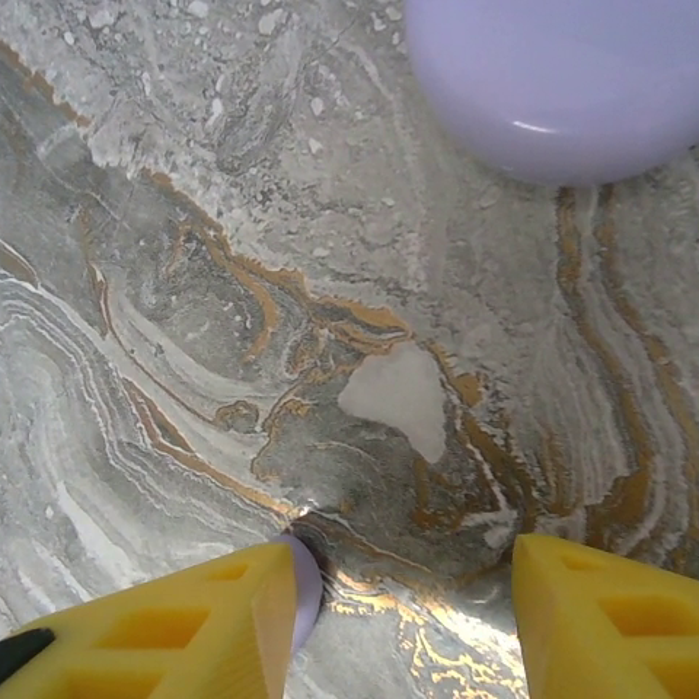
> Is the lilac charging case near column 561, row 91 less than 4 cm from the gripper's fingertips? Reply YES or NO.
NO.
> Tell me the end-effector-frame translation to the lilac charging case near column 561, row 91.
Right 2.0 cm; up 7.1 cm; forward 1.0 cm.
